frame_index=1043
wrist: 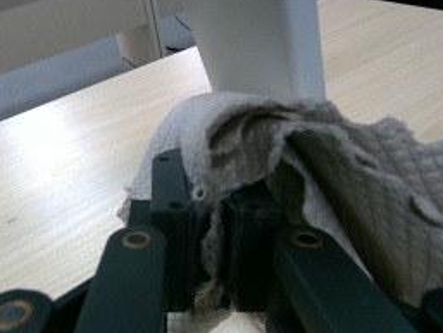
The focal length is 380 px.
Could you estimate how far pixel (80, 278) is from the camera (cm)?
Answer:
25.8
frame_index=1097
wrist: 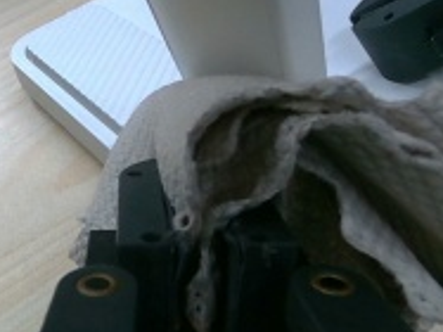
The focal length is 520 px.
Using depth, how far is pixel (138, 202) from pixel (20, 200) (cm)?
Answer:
10.4
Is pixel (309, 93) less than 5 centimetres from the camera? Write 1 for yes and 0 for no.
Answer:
0
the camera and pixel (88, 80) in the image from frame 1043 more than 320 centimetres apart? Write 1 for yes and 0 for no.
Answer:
0
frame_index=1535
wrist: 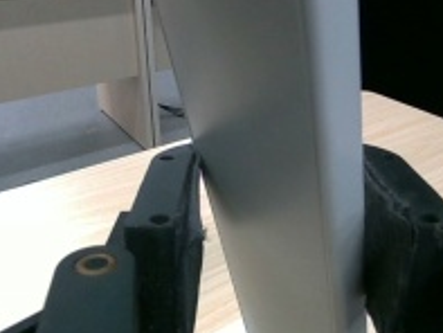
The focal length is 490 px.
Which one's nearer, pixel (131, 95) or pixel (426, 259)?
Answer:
pixel (426, 259)
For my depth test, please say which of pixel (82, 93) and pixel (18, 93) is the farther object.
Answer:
pixel (82, 93)
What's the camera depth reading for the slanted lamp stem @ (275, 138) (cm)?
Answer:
7.6
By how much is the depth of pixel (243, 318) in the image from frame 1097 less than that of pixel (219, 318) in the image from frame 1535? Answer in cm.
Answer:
27.1
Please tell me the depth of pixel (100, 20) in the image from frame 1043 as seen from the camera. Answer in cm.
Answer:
154.1
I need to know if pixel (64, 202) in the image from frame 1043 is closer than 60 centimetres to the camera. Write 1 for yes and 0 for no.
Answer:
1
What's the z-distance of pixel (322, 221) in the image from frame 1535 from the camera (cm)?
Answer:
7.5
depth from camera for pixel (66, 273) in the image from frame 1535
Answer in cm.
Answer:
6.9
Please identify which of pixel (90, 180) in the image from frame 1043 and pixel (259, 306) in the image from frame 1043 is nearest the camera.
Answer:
pixel (259, 306) in the image from frame 1043
